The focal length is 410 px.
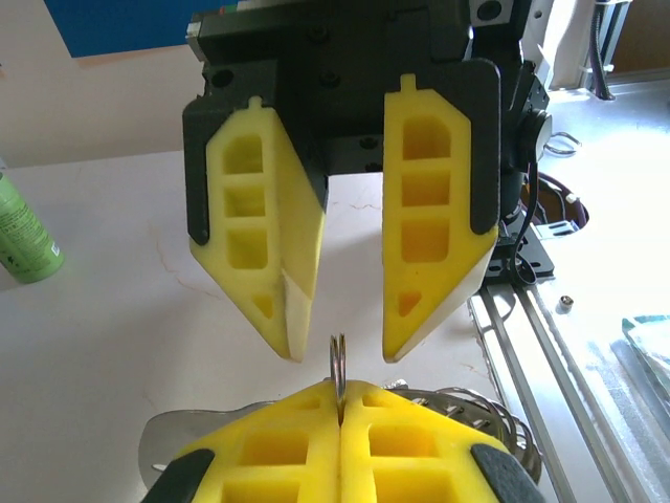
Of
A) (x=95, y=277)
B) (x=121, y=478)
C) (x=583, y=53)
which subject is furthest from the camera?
(x=583, y=53)

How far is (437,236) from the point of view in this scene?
0.10 metres

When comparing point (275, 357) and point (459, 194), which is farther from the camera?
point (275, 357)

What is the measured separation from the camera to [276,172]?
101mm

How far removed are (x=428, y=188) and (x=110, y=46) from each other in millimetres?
689

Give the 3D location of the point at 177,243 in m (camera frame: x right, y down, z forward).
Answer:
(-0.174, -0.008, 0.451)

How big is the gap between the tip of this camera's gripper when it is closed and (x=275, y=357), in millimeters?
245

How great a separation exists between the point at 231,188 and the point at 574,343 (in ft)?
1.00

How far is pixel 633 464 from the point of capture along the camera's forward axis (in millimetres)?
244

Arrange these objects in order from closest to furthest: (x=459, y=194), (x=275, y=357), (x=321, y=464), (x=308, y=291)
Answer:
(x=321, y=464) < (x=459, y=194) < (x=308, y=291) < (x=275, y=357)

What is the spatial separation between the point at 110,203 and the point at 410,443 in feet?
1.83

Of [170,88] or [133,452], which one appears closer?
[133,452]

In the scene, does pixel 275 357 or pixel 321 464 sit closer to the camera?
pixel 321 464

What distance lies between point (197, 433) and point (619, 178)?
1.623 ft

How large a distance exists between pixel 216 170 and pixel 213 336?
273 mm

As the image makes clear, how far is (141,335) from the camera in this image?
0.36 metres

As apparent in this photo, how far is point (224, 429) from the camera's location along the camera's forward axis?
0.07 meters

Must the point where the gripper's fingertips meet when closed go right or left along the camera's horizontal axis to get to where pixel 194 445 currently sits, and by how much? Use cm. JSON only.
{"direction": "left", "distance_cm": 2.5}

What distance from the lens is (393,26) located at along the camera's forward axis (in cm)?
9.9

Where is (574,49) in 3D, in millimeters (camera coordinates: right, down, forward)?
(362, -305, 618)

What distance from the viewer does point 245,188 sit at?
0.10 meters

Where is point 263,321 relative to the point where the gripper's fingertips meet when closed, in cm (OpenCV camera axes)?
(-1.9, -1.8, 0.8)

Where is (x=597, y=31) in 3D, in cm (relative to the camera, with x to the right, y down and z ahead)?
(37.2, -31.1, 58.0)

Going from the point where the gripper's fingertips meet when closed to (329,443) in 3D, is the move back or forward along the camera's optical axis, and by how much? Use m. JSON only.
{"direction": "back", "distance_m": 0.027}

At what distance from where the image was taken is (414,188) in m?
0.10

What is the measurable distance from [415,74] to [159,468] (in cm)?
29.0

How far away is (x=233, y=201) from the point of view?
0.10m
